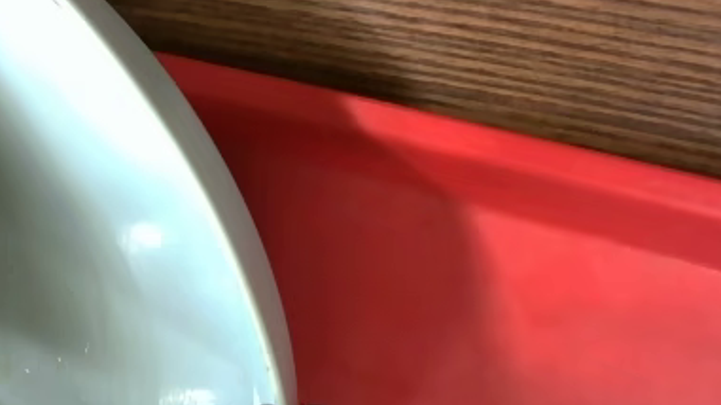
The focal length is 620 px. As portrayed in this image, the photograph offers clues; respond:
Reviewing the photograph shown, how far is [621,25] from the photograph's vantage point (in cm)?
10.4

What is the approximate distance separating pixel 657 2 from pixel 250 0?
69 millimetres

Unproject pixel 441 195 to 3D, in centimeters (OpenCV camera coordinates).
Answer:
(1.4, -0.1, 11.3)

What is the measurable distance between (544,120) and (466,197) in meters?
0.02

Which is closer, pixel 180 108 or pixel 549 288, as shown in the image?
pixel 180 108

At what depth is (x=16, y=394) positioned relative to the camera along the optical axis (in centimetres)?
12.6

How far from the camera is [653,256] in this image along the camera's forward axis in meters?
0.11

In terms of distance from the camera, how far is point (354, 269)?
0.12 meters

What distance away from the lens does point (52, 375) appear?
0.12m

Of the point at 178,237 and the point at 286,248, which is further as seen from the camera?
the point at 286,248

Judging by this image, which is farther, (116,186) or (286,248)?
(286,248)

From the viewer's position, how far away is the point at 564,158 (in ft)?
0.31

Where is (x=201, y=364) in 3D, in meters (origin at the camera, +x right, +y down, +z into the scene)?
(-0.028, 0.029, 0.106)

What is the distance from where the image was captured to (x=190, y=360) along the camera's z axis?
107 millimetres

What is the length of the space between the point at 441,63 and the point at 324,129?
0.02m

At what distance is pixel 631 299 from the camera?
11.1cm

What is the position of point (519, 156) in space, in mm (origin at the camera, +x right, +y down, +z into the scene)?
(23, -7, 95)

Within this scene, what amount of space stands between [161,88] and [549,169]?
0.188ft

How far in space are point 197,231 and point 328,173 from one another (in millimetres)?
31

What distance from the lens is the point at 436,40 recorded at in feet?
0.36

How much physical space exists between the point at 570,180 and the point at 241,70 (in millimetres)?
63
